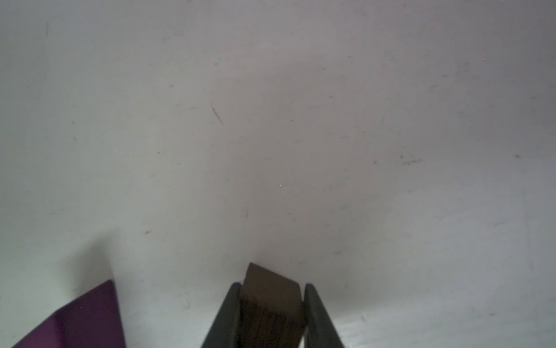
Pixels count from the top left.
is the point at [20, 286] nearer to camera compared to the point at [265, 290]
nope
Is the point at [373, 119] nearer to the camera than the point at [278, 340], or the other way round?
It's the point at [278, 340].
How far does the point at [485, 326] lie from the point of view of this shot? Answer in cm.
Close to 11.0 centimeters.
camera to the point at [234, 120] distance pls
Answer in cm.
Maybe 11.5 centimeters.
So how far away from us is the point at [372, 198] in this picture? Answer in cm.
It's roughly 11.2 centimeters from the lens.
